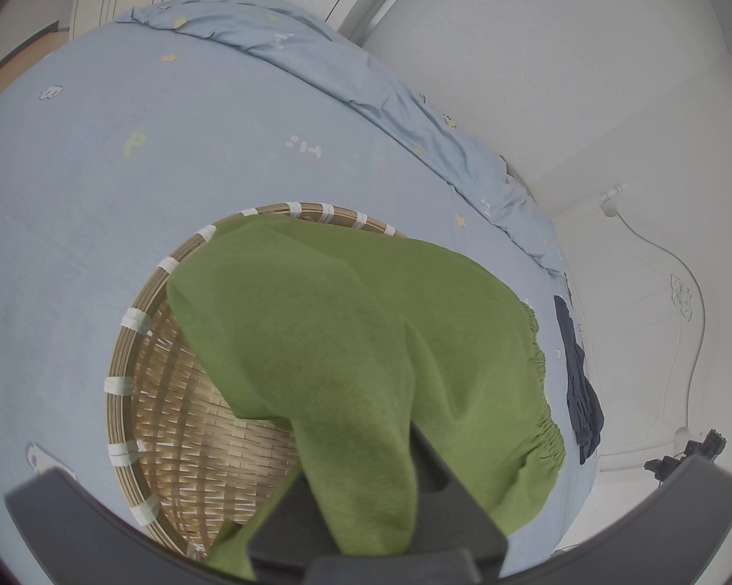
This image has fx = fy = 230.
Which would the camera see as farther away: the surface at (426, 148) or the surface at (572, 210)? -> the surface at (572, 210)
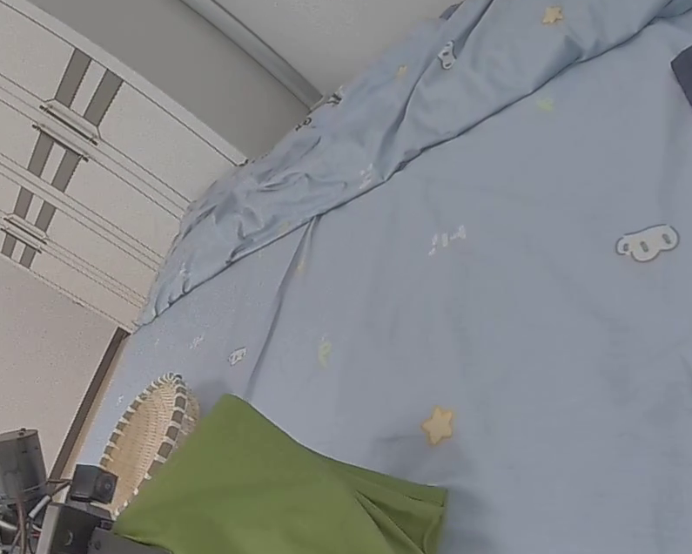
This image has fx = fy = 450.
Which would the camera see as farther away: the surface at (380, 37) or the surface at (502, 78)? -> the surface at (380, 37)
